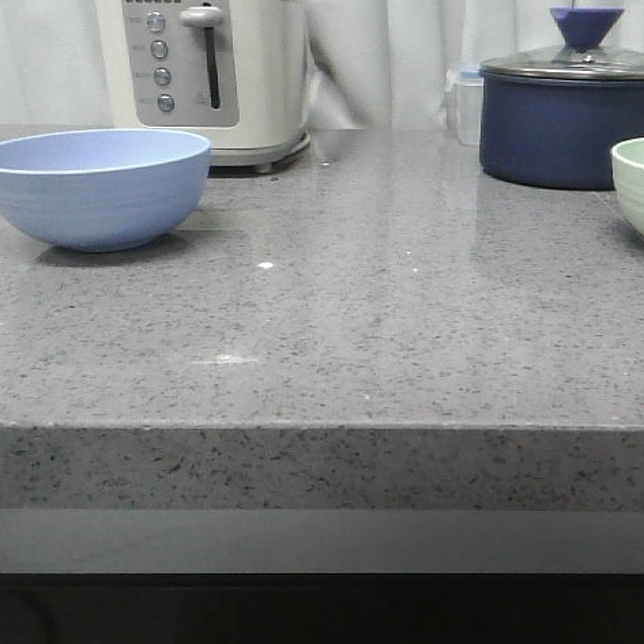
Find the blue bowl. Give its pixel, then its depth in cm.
(74, 189), 35.6 cm
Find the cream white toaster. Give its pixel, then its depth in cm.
(228, 68), 54.4 cm
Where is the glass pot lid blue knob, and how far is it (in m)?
(586, 29), 0.553 m
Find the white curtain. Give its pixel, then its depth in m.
(376, 59), 0.838 m
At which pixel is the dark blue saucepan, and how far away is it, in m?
(557, 119), 0.525 m
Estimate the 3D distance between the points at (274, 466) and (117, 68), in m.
0.438
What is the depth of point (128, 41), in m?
0.536
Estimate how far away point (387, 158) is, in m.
0.883
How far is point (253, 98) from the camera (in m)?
0.559
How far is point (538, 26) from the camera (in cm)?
79.5
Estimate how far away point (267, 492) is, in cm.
25.5
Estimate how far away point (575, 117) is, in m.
0.522
